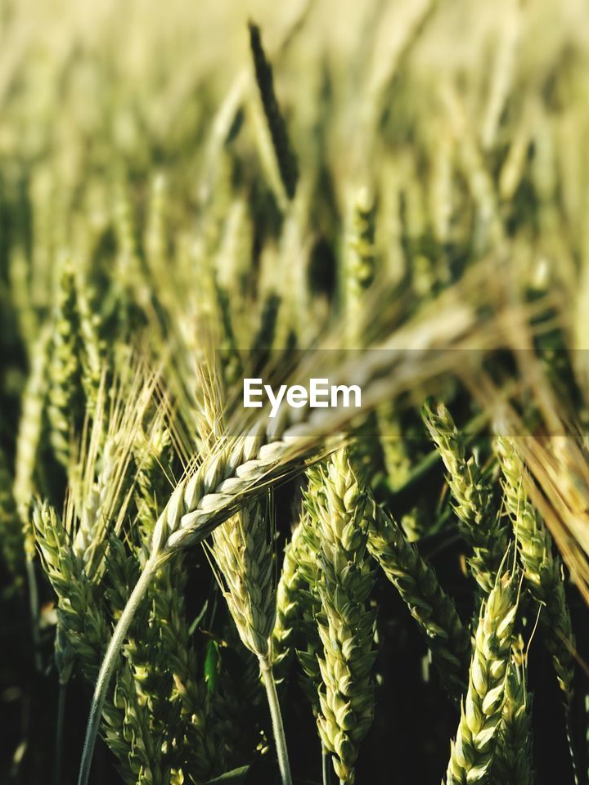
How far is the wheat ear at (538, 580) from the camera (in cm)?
32.3
